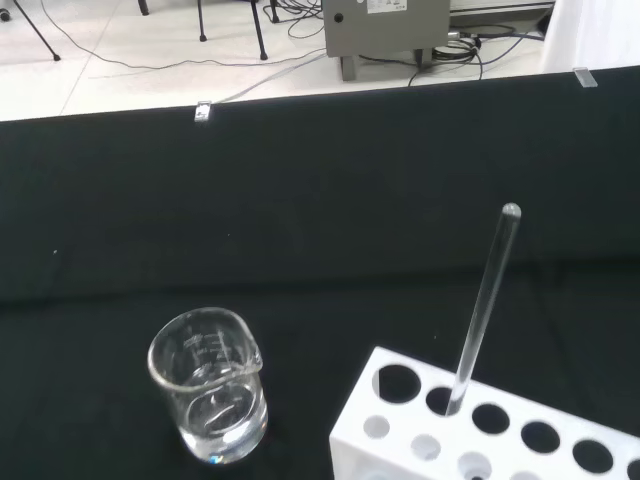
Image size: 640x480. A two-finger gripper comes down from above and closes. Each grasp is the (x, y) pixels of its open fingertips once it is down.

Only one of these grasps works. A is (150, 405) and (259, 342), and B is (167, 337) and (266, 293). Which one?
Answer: A

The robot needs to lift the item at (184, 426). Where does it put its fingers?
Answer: [[144, 397], [269, 347]]

